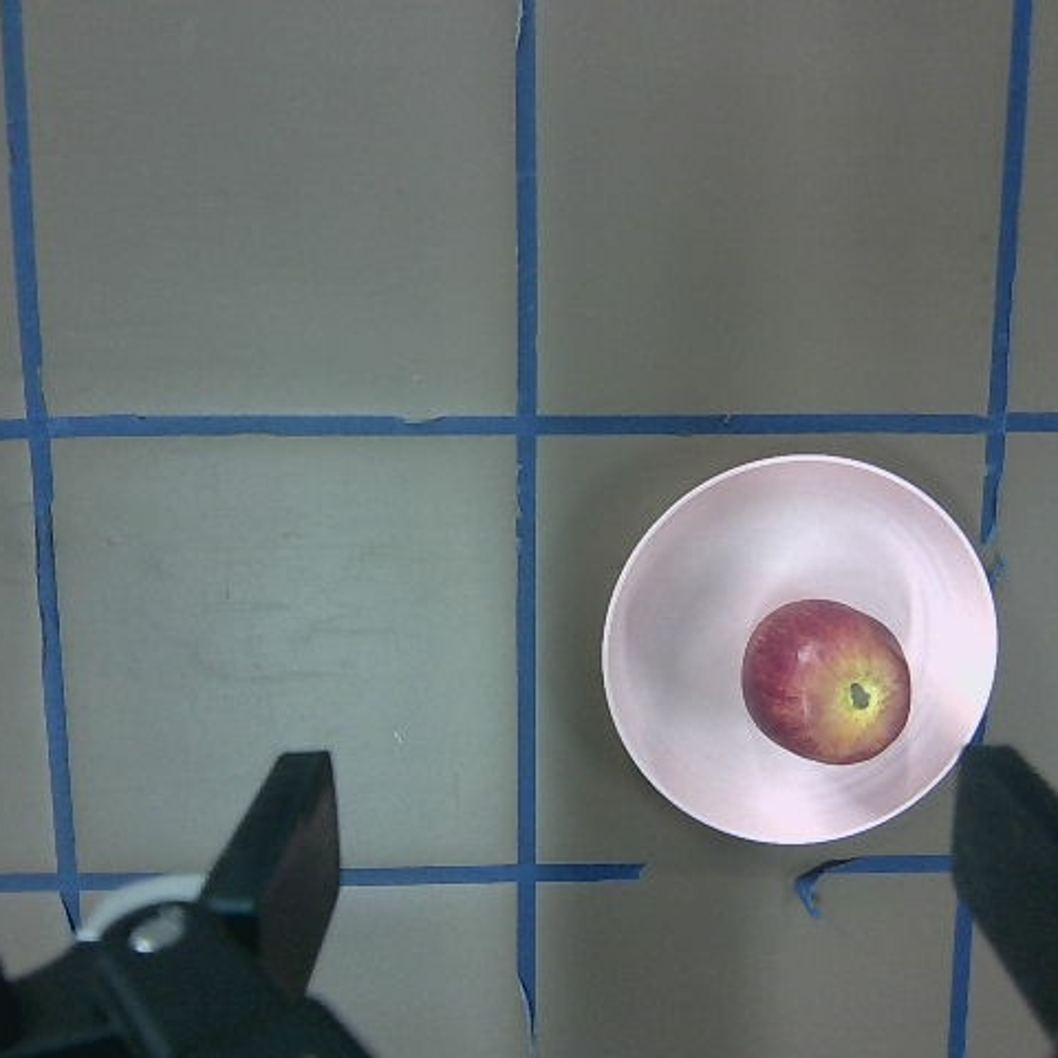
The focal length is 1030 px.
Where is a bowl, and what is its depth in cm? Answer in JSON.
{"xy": [779, 530], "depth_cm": 52.0}
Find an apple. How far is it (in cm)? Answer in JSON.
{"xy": [823, 666], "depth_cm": 46.5}
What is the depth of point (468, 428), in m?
0.51
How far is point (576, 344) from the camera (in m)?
0.51
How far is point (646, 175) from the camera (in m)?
0.50
